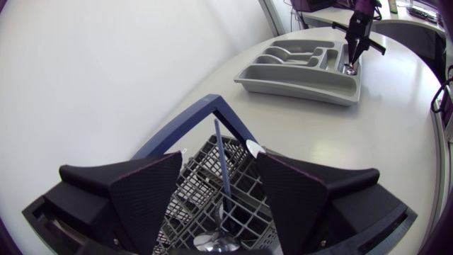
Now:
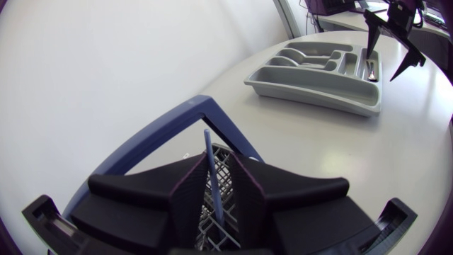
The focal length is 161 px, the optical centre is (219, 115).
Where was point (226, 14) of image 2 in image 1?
[213, 15]
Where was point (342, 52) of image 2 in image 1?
[324, 49]
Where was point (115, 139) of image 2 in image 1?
[113, 141]
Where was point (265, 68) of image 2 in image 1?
[253, 66]
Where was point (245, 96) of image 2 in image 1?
[236, 93]
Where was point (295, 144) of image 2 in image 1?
[283, 133]
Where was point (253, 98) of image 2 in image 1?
[243, 94]
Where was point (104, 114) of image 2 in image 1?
[101, 118]
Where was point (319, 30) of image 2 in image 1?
[303, 26]
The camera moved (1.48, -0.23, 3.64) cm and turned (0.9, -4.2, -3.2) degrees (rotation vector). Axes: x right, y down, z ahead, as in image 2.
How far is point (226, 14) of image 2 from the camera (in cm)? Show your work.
Same point in image 1: (213, 15)
Lens distortion: too large to triangulate
Estimated depth ≈ 72.3 cm
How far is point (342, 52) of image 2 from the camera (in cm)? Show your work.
Same point in image 1: (324, 49)
Lens distortion: too large to triangulate
Estimated depth ≈ 32.5 cm
